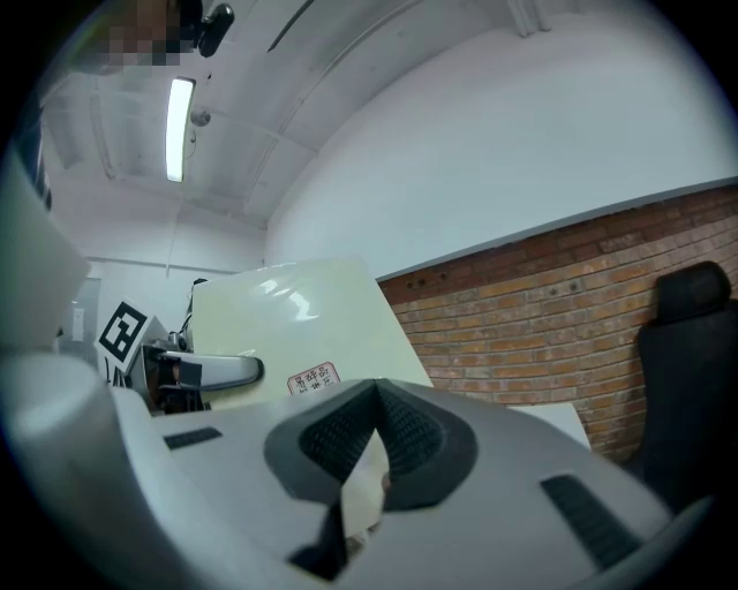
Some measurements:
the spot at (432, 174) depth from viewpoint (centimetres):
72
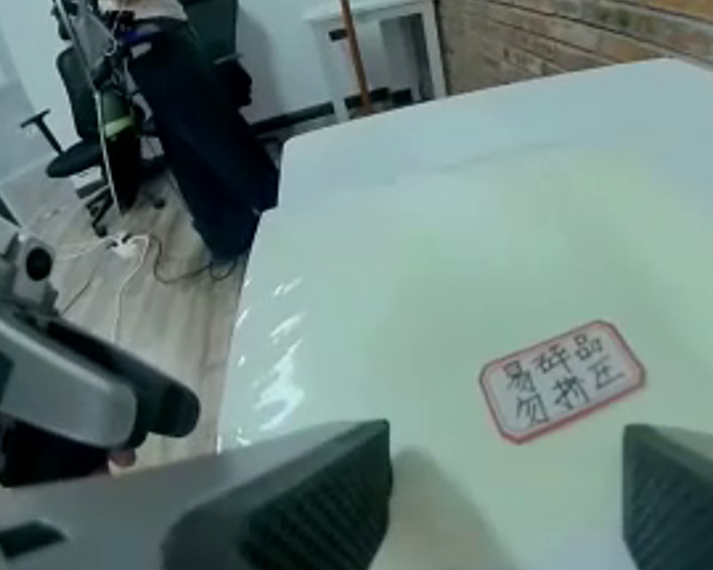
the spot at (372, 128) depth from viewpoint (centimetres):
45
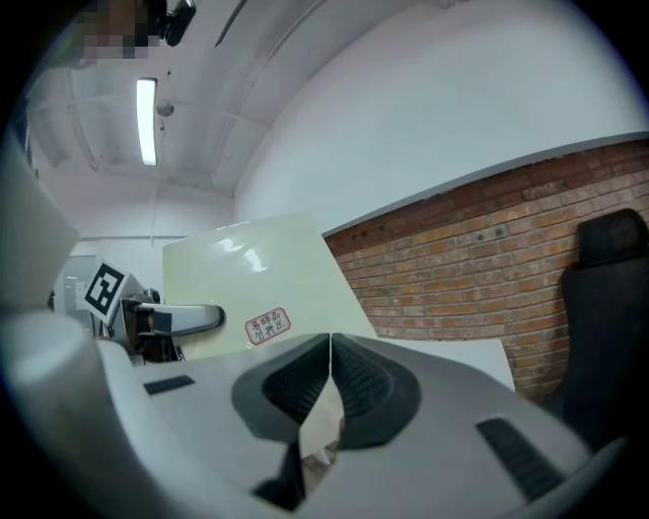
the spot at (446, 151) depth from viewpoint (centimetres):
44
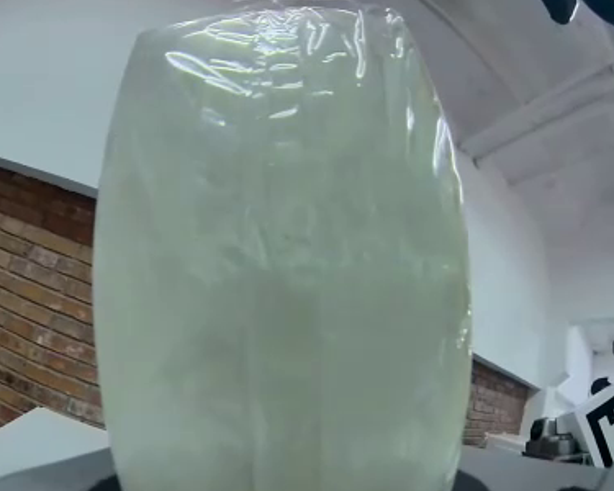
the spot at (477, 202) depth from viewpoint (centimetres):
155
